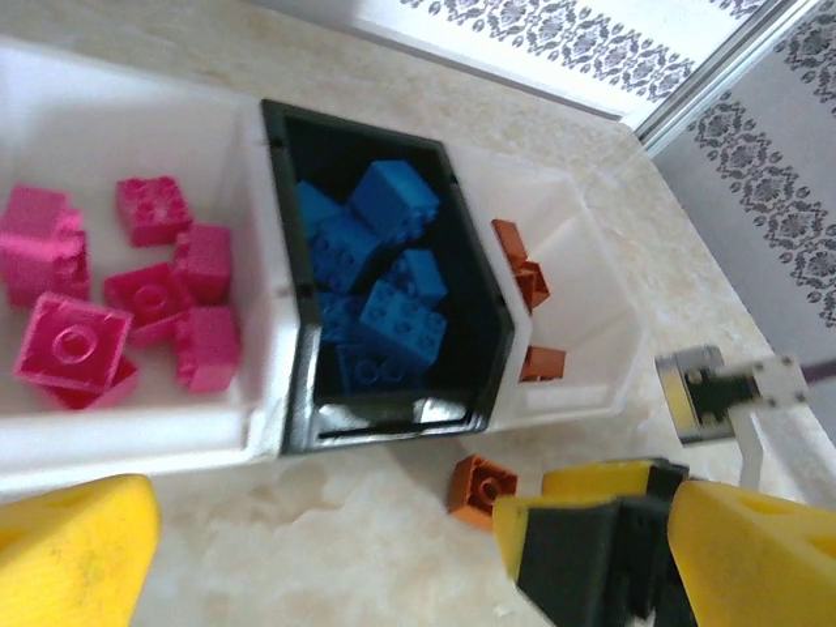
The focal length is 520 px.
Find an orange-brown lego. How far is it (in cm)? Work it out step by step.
Location: (480, 482)
Opposite edges: (464, 521), (493, 464)
Apparent size = sqrt((493 - 464)^2 + (521 - 464)^2) = 64 px
True size: about 3.5 cm
Depth = focal length * true size / apparent size = 520 * 3.5 / 64 = 28.4 cm
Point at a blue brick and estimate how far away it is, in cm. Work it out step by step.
Location: (413, 273)
Opposite edges: (400, 257), (441, 298)
Apparent size = sqrt((441 - 400)^2 + (298 - 257)^2) = 58 px
True size: about 3.5 cm
Depth = focal length * true size / apparent size = 520 * 3.5 / 58 = 31.4 cm
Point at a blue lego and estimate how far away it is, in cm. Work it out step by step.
Location: (393, 199)
Opposite edges: (367, 170), (422, 232)
Apparent size = sqrt((422 - 367)^2 + (232 - 170)^2) = 83 px
True size: about 5.0 cm
Depth = focal length * true size / apparent size = 520 * 5.0 / 83 = 31.3 cm
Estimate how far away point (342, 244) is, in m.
0.29
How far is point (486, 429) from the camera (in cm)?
29.3
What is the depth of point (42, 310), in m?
0.19
